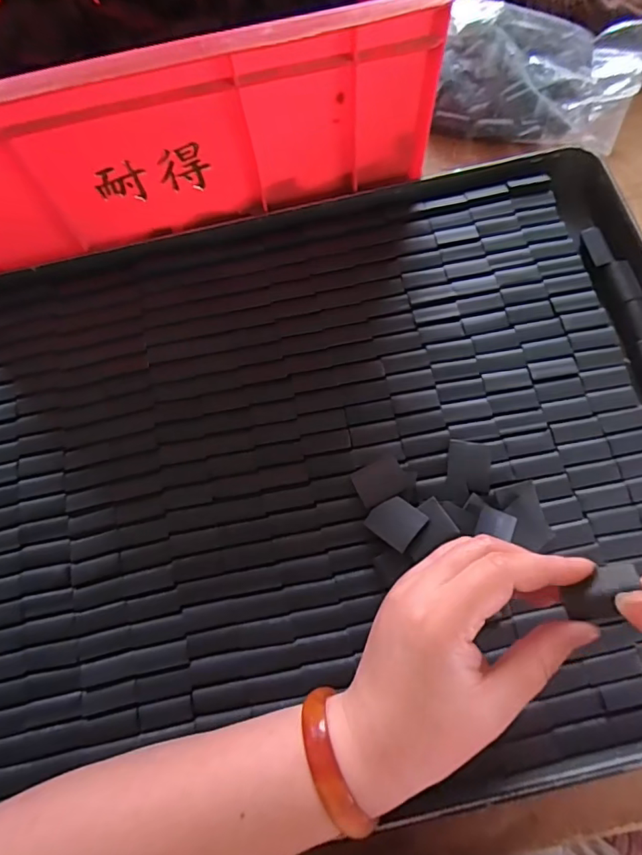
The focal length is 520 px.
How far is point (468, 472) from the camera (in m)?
0.325
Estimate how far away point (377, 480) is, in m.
0.324
